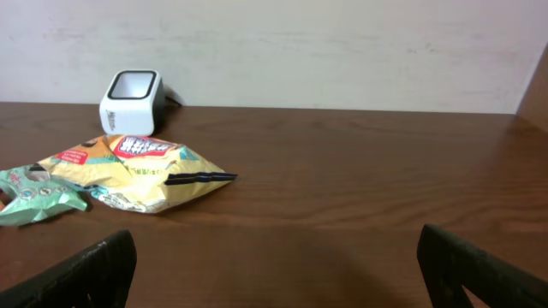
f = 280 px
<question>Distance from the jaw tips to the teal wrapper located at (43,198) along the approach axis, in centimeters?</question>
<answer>approx. 18.8 cm</answer>
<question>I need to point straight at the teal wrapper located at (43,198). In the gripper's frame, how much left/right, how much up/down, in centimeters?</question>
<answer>left: 26.0 cm; down: 10.5 cm</answer>
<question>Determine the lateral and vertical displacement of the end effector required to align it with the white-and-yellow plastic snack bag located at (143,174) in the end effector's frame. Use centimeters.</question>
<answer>left: 15.2 cm; down: 8.7 cm</answer>
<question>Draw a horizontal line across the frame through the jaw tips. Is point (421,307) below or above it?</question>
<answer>below</answer>
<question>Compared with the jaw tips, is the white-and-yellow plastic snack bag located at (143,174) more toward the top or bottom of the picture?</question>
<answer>top</answer>
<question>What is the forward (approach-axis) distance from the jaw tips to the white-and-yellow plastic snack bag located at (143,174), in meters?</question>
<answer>approx. 0.213 m</answer>
